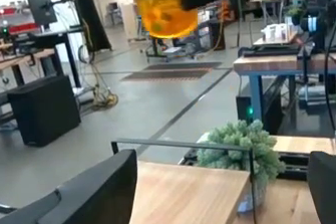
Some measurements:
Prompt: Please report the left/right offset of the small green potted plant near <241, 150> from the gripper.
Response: Looks like 5.2 centimetres right.

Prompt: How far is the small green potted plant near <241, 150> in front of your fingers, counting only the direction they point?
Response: Approx. 35.4 centimetres.

